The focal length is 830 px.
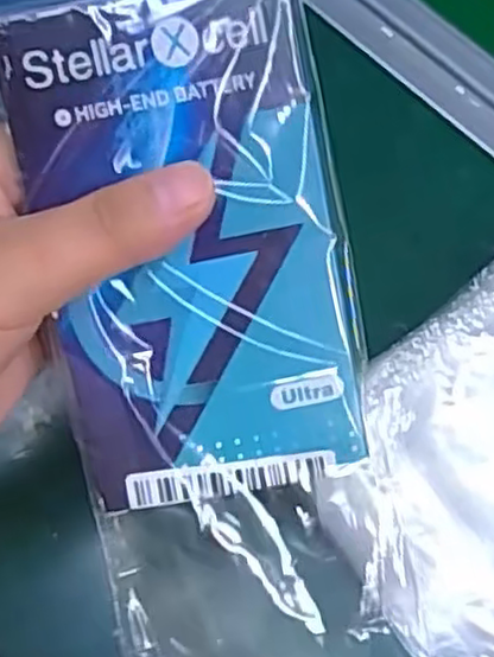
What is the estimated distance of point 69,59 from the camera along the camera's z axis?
0.701 feet

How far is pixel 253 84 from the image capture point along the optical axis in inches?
8.52

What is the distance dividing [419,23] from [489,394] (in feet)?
0.670

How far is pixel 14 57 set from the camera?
21.3cm

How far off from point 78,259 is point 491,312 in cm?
17.2

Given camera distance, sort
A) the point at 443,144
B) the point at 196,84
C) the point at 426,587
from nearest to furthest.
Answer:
the point at 196,84 → the point at 426,587 → the point at 443,144

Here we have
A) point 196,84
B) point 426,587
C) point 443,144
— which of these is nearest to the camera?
point 196,84

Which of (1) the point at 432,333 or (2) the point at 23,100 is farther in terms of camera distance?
(1) the point at 432,333

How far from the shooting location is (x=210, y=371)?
227mm

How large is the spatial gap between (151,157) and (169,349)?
0.166 feet

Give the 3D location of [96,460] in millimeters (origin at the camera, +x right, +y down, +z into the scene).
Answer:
(-43, 38, 233)

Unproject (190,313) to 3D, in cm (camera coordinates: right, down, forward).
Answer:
(-1.5, -0.4, 22.4)

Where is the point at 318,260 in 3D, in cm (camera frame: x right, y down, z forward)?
(1.9, -1.8, 22.3)

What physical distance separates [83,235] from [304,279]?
0.059 m

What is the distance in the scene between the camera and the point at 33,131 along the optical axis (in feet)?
0.712

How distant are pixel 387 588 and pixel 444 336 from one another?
9.5 cm

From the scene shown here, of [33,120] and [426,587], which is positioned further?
[426,587]

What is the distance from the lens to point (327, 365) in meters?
0.226

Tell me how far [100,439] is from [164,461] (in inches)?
0.75

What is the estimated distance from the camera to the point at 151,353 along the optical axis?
0.226m

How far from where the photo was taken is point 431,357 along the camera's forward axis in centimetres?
30.5

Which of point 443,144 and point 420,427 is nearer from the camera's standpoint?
point 420,427

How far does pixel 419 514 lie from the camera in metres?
0.296
